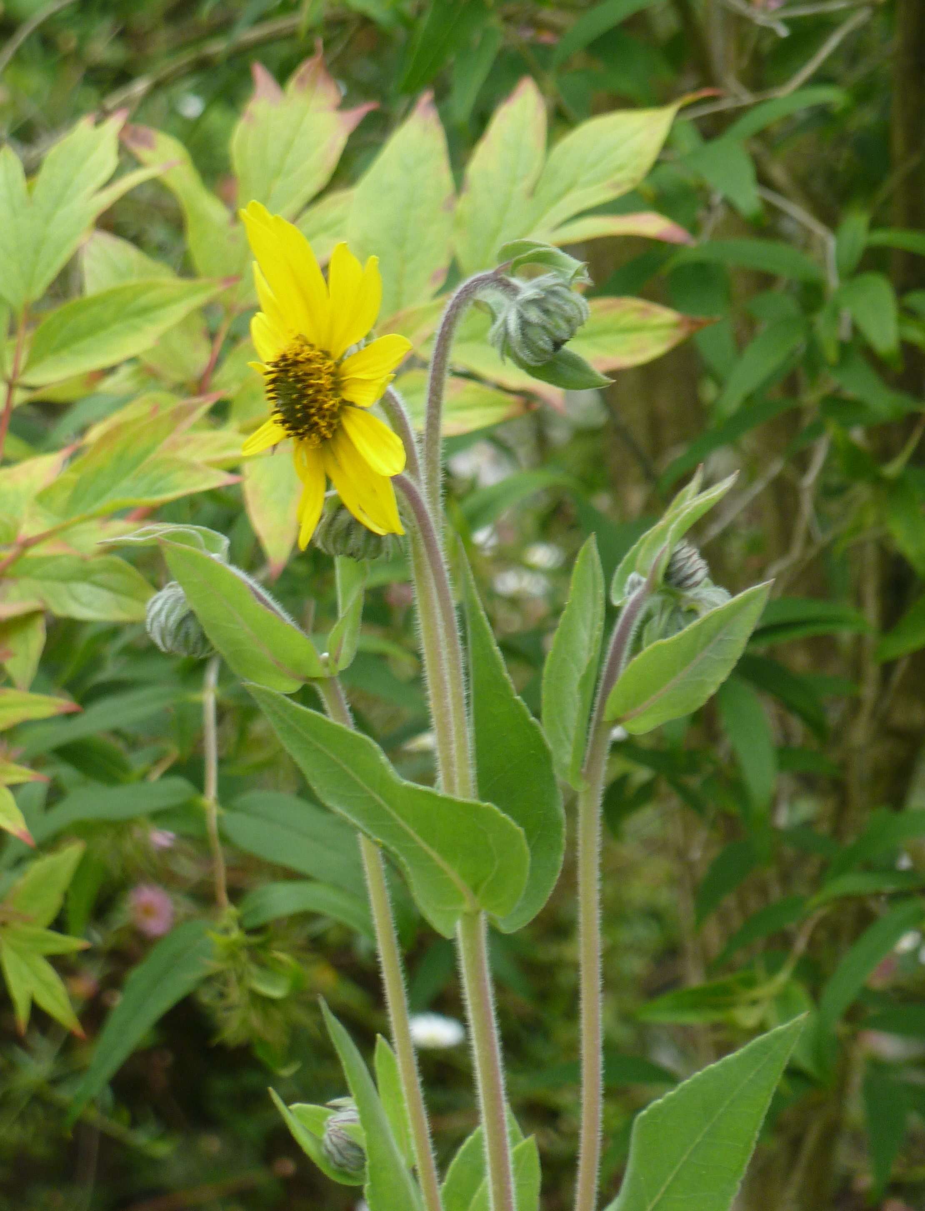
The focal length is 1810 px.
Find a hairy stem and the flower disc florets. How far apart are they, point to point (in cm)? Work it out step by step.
Hairy stem: at (441, 647), depth ≈ 36.6 cm
Flower disc florets: at (304, 391), depth ≈ 36.4 cm
Difference across the image ≈ 5.8 cm
Depth difference = 36.6 - 36.4 = 0.2 cm
Straight-line distance = sqrt(difference across the image^2 + depth difference^2) = sqrt(5.8^2 + 0.2^2) = 5.8 cm
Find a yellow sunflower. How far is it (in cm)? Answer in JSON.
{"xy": [323, 372], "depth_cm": 36.0}
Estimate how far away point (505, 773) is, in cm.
37.1
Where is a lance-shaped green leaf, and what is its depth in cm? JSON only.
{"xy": [511, 758], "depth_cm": 36.9}
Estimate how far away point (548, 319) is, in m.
0.360
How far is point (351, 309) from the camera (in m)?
0.354
